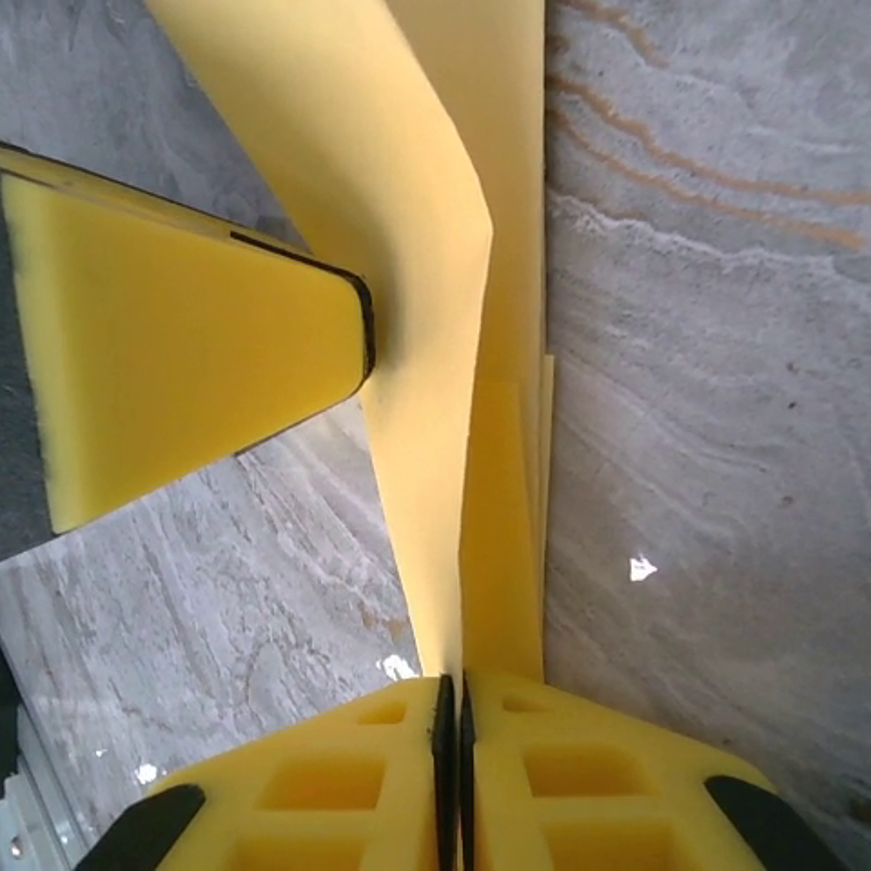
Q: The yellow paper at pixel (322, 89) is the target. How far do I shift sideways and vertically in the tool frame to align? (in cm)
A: left 1.8, up 7.4
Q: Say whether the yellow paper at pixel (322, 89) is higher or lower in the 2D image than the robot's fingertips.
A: Higher
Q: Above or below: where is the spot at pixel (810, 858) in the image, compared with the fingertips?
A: Below
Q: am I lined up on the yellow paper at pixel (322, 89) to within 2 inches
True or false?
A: False
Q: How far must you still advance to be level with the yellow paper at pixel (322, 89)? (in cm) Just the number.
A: 3.6
